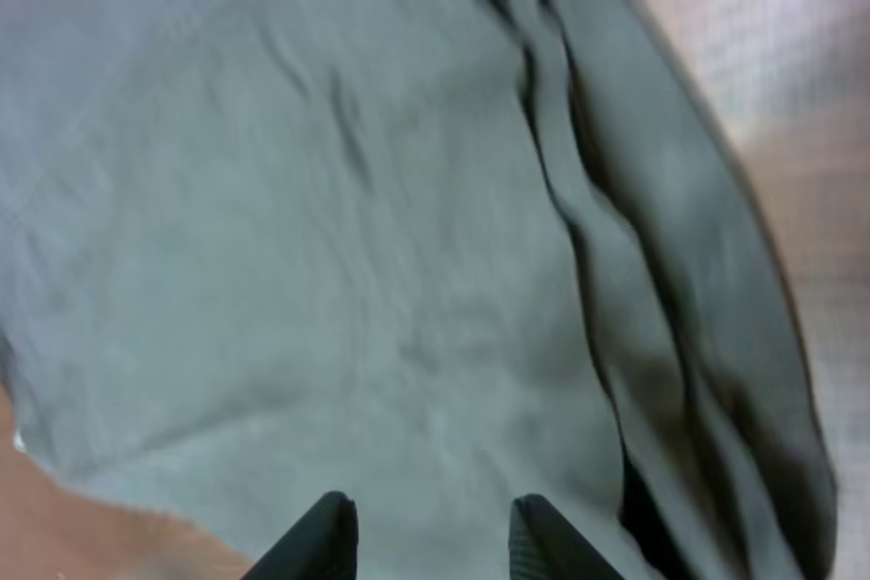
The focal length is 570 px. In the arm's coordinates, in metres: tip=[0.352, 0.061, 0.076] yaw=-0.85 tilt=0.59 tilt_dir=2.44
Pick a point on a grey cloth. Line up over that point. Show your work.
Grey cloth: at (426, 199)
Where the gripper would land: (596, 323)
Offset right in the picture ≈ -0.056 m
Offset up in the picture ≈ 0.023 m
Picture right, in the arm's axes = (cos(yaw), sin(yaw)) = (cos(-0.85), sin(-0.85)) = (0.660, -0.751)
Picture up, in the arm's axes = (-sin(yaw), cos(yaw)) = (0.751, 0.660)
Move = offset right * picture right + offset up * picture up = -0.056 * (0.660, -0.751) + 0.023 * (0.751, 0.660) = (-0.020, 0.057) m
Goal = tip + move = (0.352, 0.061) + (-0.020, 0.057) = (0.332, 0.118) m
Distance to move = sqrt((-0.020)^2 + 0.057^2) = 0.060 m
Lined up before the move (within 0.02 m)? 0.060 >= 0.02, so no
